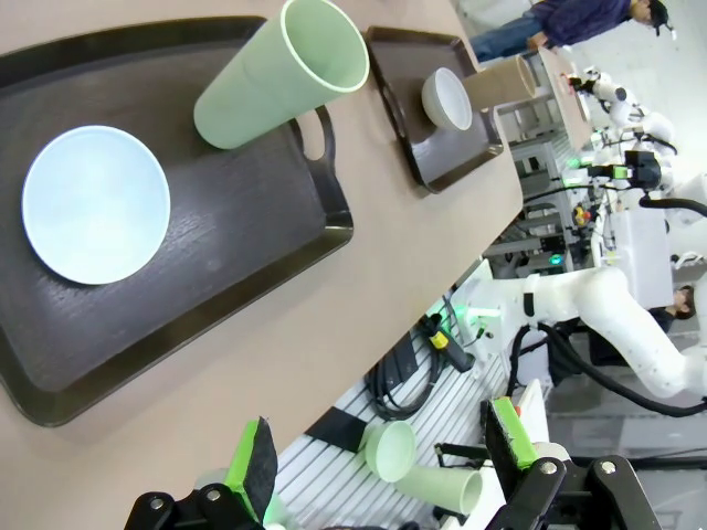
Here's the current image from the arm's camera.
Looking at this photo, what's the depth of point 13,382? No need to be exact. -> about 21 cm
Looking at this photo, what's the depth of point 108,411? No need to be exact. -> about 28 cm
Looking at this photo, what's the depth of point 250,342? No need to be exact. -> about 40 cm
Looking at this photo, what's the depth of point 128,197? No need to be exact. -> about 26 cm
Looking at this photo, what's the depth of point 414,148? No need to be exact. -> about 62 cm
